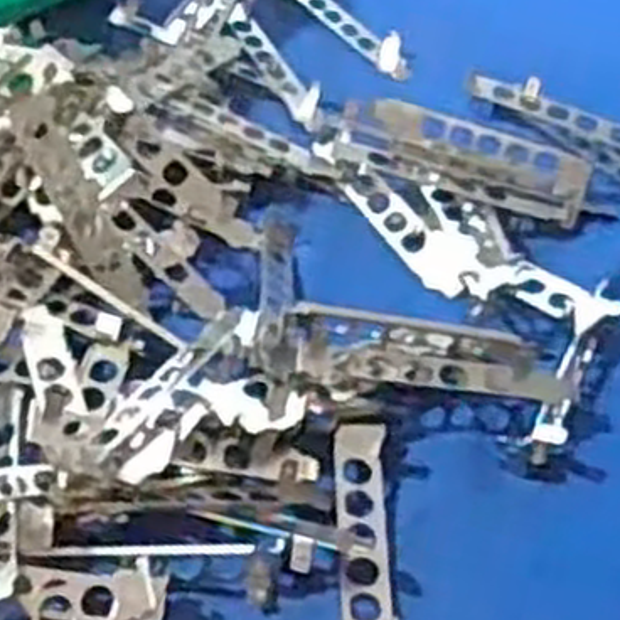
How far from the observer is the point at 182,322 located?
1.970 ft

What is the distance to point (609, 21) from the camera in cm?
84.0

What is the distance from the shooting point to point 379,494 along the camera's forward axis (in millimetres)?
532

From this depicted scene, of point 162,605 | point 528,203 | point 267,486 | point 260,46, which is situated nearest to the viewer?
point 162,605

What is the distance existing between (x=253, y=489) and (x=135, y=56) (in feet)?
0.916

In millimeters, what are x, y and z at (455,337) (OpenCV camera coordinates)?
(63, 12, 575)

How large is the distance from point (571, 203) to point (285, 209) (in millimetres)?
145

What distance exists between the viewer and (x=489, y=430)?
0.563 m

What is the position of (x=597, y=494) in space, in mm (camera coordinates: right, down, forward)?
(117, 75, 542)

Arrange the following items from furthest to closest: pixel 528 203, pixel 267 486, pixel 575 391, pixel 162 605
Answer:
pixel 528 203, pixel 575 391, pixel 267 486, pixel 162 605

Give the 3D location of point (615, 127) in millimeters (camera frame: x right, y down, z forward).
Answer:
(165, -99, 714)

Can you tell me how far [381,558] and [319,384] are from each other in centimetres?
7.7

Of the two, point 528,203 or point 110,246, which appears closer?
point 110,246

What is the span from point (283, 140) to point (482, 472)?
0.739 feet

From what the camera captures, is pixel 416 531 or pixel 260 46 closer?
pixel 416 531

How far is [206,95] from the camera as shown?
70.3 centimetres

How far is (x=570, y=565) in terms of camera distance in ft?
1.695

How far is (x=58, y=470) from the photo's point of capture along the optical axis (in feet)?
1.664

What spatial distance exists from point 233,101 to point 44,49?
129 mm

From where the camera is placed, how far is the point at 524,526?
1.735 ft

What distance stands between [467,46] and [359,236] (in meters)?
0.200

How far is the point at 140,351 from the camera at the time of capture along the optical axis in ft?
1.874

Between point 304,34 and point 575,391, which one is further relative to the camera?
point 304,34
